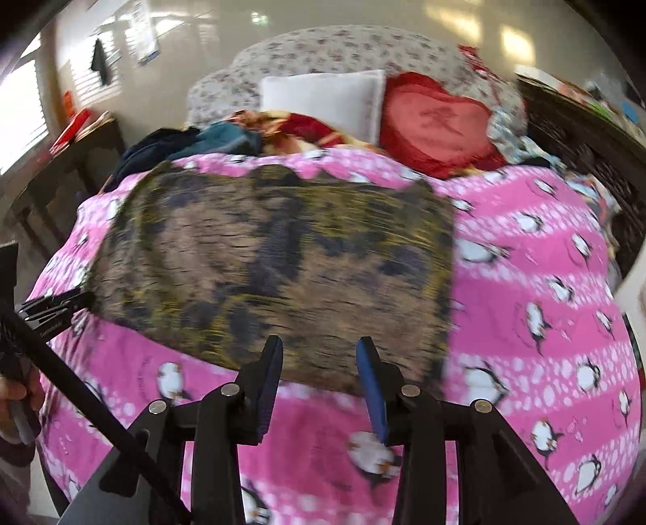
[request] how much farther is the spot at pixel 155,242 compared to the spot at pixel 391,321
Report lengths in millimeters.
[reply] 69 millimetres
[request] What is the distance between the camera and the spot at pixel 321,489? Report lengths in millimeters.
[reply] 127 millimetres
[request] How far from the spot at pixel 436,227 is the spot at pixel 166,389? Report lengths in millimeters.
[reply] 282 millimetres
